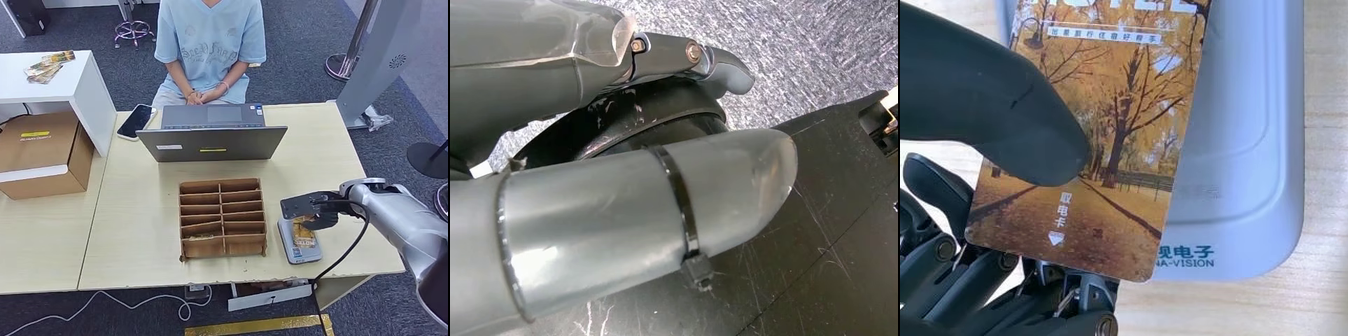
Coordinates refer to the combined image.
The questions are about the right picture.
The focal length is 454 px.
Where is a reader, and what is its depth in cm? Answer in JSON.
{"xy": [1254, 133], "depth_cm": 12.4}
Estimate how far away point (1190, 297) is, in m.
0.172
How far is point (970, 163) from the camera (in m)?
0.193
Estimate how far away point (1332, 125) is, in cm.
14.6
